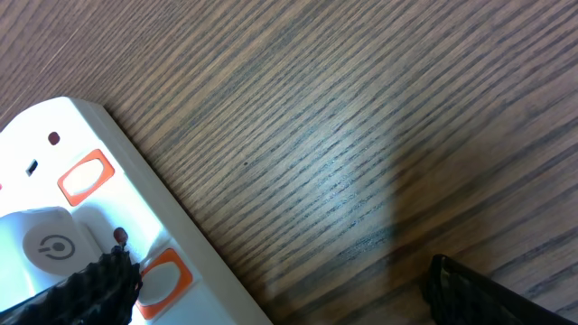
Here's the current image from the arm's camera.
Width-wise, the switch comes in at 0.022m.
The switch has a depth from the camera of 0.106m.
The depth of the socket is 0.116m.
